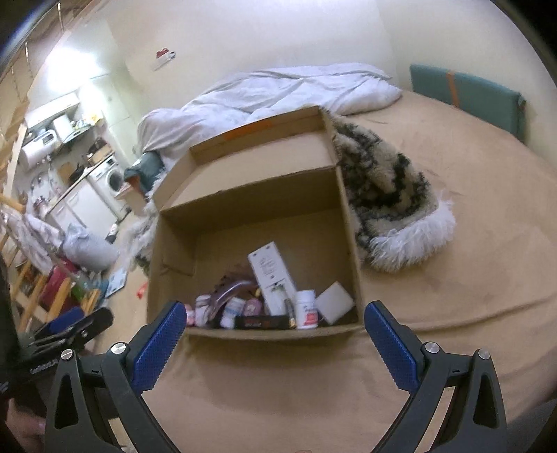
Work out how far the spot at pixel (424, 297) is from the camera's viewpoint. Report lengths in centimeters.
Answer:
That's 23.5 centimeters.
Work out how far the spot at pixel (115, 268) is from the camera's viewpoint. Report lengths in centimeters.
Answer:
That's 153.2 centimeters.
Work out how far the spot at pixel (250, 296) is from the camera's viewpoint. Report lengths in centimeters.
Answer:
That's 31.6 centimeters.
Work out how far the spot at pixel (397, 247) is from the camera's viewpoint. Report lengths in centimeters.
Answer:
That's 25.2 centimeters.
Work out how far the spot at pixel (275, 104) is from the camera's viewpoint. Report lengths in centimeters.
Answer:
That's 89.3 centimeters.
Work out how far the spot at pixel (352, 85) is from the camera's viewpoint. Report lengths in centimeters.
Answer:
That's 89.8 centimeters.
